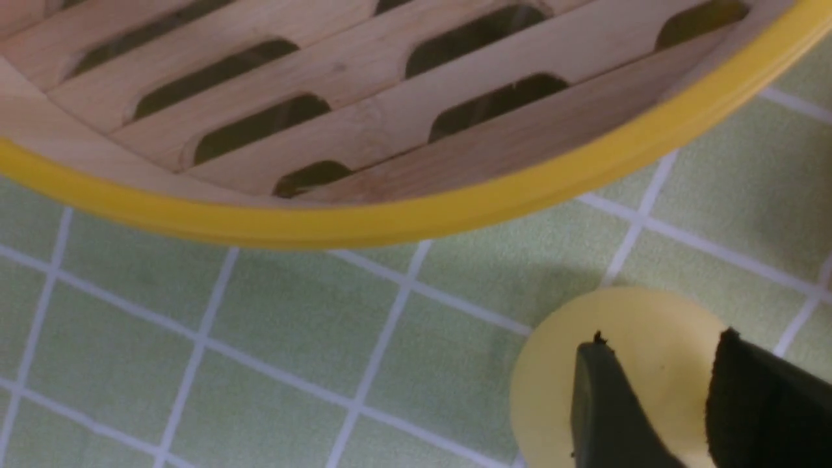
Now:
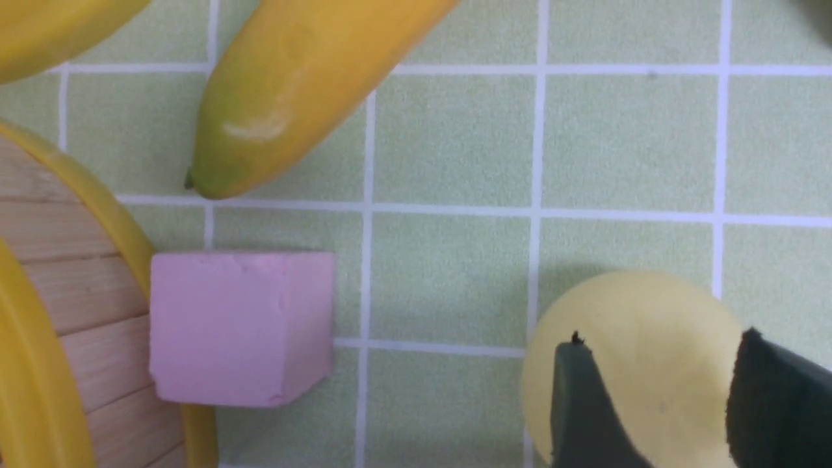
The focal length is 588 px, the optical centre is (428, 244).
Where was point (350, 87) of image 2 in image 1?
out of view
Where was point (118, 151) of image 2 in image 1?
out of view
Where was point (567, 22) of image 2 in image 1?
out of view
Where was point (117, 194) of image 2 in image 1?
out of view
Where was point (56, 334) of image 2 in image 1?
out of view
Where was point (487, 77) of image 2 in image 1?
out of view
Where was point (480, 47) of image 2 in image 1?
out of view
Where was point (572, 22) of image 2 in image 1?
out of view
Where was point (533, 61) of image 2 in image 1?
out of view
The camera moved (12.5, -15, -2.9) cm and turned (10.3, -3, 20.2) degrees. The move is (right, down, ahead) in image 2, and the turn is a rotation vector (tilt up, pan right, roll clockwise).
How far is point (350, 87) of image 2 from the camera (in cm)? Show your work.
In image 1: out of view, so can't triangulate
Depth ≈ 15.4 cm
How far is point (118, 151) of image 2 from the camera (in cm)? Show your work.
In image 1: out of view, so can't triangulate
Depth ≈ 18.3 cm
